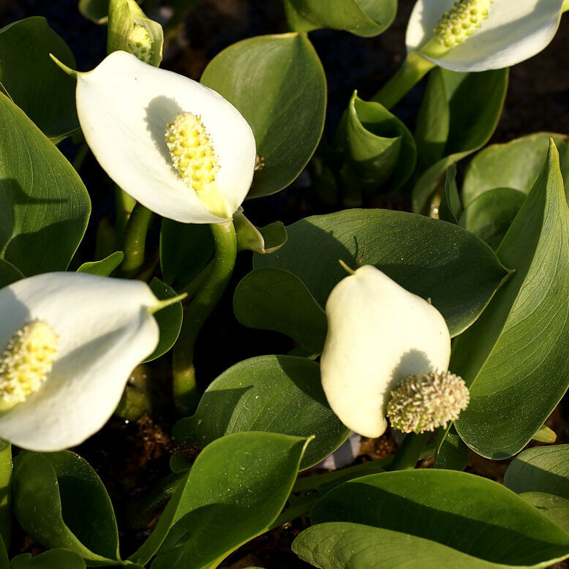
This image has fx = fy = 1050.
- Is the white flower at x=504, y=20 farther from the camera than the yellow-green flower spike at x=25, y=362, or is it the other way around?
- The white flower.
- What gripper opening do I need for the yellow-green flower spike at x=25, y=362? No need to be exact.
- 0.01 meters.
